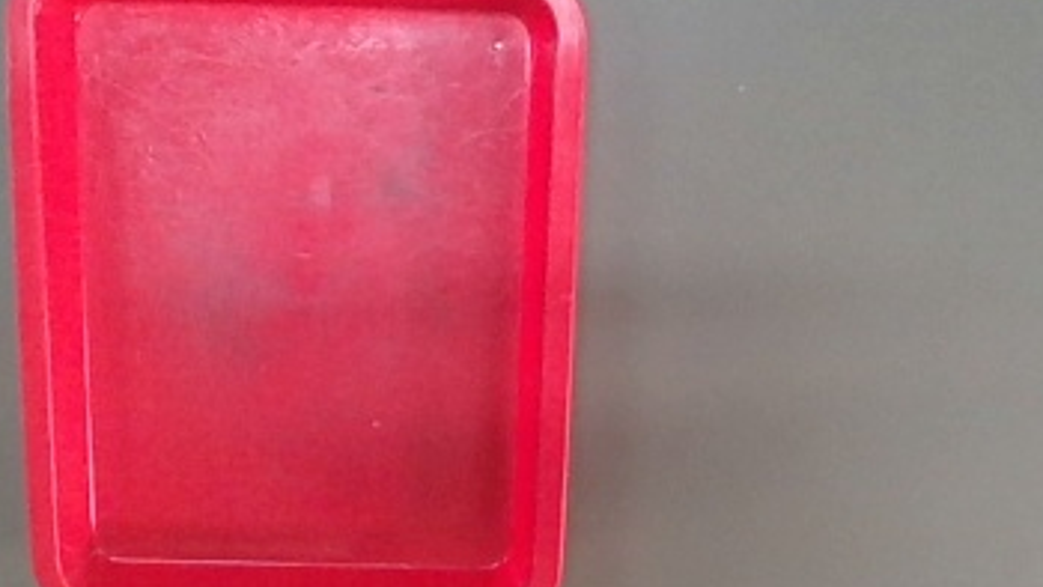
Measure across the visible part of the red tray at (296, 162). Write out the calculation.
Real span ≈ 26.4 cm
Edge pixels: (18, 284), (572, 297)
Apparent span = sqrt((572 - 18)^2 + (297 - 284)^2) = 554 px
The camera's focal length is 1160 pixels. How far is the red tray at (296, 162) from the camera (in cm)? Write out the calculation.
Distance = focal length * real span / apparent span = 1160 * 26.4 / 554 = 55.3 cm
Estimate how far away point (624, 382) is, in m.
0.593
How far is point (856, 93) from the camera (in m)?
0.567
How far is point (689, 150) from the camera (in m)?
0.570
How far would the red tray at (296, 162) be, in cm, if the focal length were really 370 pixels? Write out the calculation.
Distance = focal length * real span / apparent span = 370 * 26.4 / 554 = 17.6 cm
